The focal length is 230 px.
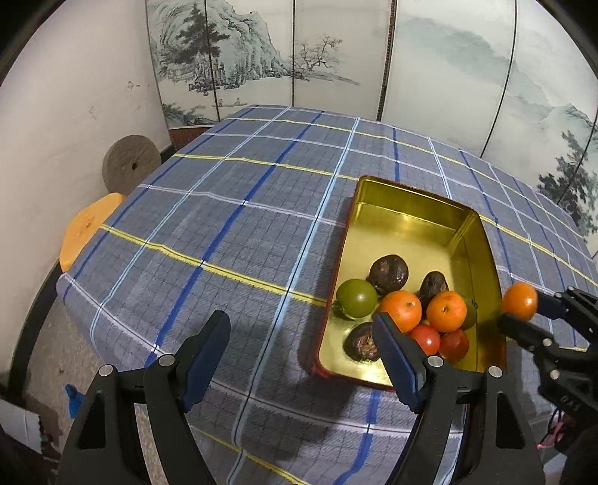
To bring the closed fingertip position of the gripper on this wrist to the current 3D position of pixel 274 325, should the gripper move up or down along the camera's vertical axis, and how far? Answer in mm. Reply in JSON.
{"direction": "down", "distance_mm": 32}

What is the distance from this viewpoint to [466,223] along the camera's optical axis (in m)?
0.258

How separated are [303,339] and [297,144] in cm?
37.1

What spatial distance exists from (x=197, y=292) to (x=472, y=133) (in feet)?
3.543

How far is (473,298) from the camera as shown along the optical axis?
0.702 feet

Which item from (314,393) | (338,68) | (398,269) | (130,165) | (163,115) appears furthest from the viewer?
(163,115)

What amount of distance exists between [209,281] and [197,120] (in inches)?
58.46

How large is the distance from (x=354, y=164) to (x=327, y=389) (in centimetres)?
35.1

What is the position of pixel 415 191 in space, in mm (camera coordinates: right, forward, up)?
(150, 262, 80)

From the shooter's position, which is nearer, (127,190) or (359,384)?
(359,384)

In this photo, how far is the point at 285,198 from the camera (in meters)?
0.312

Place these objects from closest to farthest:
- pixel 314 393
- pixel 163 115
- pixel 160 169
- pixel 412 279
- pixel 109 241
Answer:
pixel 314 393 → pixel 412 279 → pixel 109 241 → pixel 160 169 → pixel 163 115

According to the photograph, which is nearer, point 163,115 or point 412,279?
point 412,279

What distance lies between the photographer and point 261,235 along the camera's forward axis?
0.269 metres

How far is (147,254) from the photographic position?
0.248 metres

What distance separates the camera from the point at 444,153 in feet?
1.485

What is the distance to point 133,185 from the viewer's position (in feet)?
3.885

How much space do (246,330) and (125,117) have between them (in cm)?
164.7

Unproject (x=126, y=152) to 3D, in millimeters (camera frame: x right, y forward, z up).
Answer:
(-1103, 1045, 636)

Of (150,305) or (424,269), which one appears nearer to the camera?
(150,305)

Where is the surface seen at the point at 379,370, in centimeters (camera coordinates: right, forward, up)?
(7.0, 17.5, -10.4)

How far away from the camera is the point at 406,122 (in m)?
0.761

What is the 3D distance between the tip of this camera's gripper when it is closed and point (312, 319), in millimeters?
81

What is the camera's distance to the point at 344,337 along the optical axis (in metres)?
0.195

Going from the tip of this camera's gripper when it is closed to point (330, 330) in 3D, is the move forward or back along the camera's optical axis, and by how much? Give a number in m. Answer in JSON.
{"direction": "forward", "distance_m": 0.068}

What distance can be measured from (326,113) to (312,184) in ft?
1.220

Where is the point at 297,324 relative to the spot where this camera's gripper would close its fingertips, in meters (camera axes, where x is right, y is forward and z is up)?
(-0.002, 0.073, -0.031)
